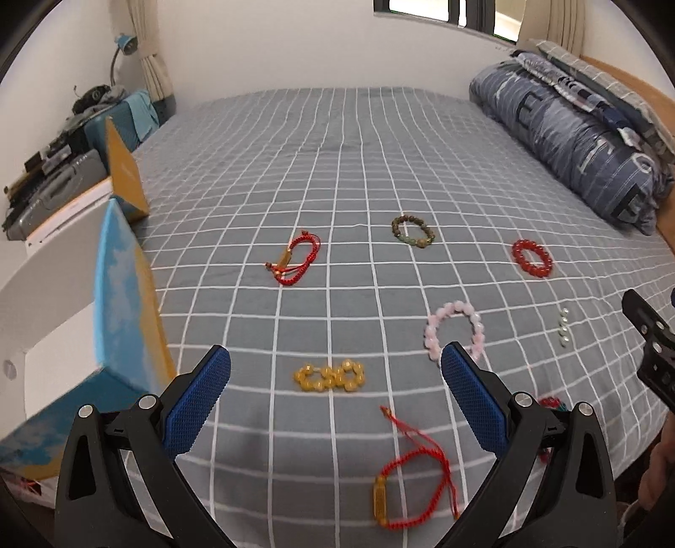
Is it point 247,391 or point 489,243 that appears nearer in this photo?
point 247,391

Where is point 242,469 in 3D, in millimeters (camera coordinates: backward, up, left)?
(-150, -148, 72)

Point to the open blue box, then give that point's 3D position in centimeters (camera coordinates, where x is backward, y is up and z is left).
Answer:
(122,304), at (-15.4, -2.1, 16.9)

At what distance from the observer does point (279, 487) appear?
14.2 centimetres

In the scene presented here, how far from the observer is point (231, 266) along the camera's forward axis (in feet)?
0.957

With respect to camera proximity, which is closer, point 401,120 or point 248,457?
point 248,457

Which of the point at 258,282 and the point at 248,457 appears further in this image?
the point at 258,282

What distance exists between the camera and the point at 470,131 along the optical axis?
2.302ft

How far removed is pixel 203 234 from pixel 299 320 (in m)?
0.211

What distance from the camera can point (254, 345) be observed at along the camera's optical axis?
22.5 centimetres

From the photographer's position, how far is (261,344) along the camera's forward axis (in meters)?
0.226

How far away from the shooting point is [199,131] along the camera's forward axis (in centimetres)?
72.2

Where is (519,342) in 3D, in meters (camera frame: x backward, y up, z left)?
(-0.216, -0.069, -0.193)

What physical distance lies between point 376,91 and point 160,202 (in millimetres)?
929

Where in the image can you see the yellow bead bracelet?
(330, 375)

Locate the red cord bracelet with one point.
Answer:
(411, 489)

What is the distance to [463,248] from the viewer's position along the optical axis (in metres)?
0.310

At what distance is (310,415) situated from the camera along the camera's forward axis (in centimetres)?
18.5

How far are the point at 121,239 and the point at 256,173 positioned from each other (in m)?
0.330

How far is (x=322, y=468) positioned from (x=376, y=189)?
401 mm
